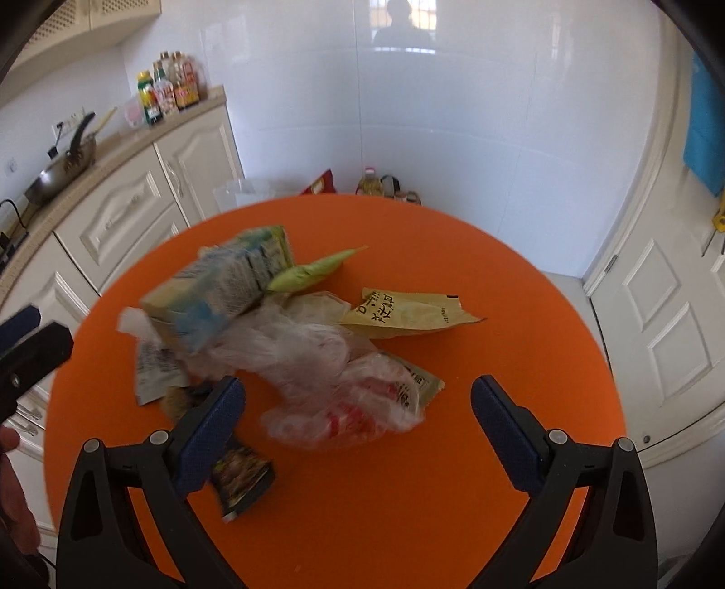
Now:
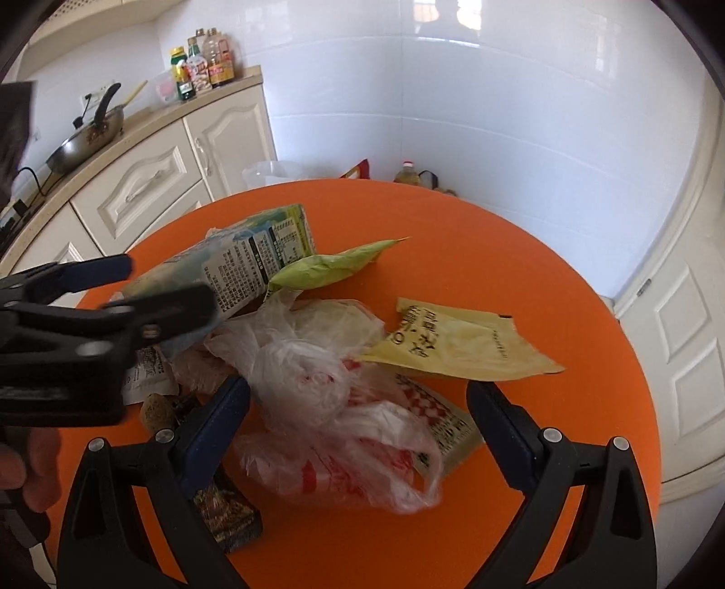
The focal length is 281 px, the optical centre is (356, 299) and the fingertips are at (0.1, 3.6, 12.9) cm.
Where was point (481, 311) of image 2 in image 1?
[434, 293]
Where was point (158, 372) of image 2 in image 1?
[173, 369]
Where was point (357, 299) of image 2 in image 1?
[329, 291]
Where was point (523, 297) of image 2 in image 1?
[474, 283]
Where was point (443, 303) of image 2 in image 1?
[401, 290]
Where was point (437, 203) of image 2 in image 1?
[397, 211]
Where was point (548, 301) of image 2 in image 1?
[496, 283]
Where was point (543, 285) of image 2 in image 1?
[490, 270]
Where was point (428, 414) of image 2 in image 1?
[401, 364]
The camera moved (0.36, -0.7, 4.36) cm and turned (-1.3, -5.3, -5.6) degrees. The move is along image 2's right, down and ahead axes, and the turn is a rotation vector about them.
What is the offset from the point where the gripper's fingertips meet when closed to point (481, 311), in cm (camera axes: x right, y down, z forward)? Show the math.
Match in image 1: (434, 293)
Lens distortion: too large to triangulate
Estimated depth: about 17.8 cm
Right of the camera: about 8.6 cm
Down from the camera: about 0.8 cm
From the fingertips = (right, down, depth) - fingertips = (8.6, 0.8, 17.8) - (0.1, 3.6, 12.9) = (8.5, -2.8, 4.9) cm
Would the fingertips close on that exact spot? no
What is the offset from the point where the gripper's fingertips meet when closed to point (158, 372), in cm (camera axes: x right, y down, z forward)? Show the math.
Match in image 1: (173, 369)
Lens distortion: too large to triangulate
Estimated depth: about 14.4 cm
Right of the camera: about -12.8 cm
Down from the camera: about 4.7 cm
From the fingertips = (right, down, depth) - fingertips = (-12.8, 4.7, 14.4) - (0.1, 3.6, 12.9) = (-12.9, 1.1, 1.5) cm
Would the fingertips close on that exact spot? no
